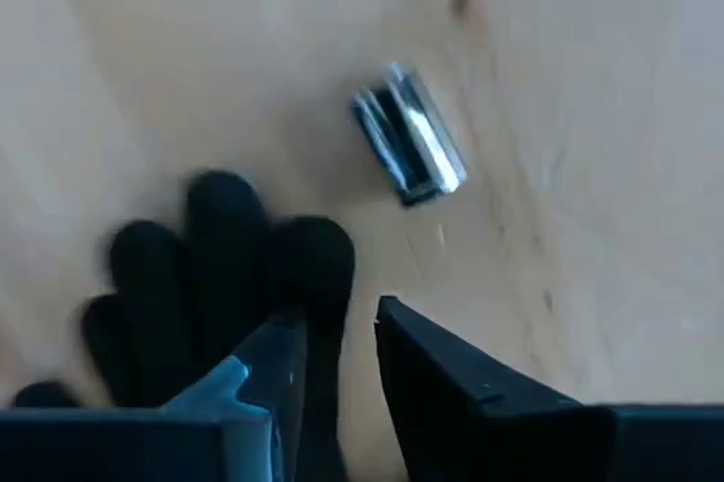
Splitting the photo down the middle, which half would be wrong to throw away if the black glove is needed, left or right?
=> Left.
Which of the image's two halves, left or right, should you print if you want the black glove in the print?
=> Left.
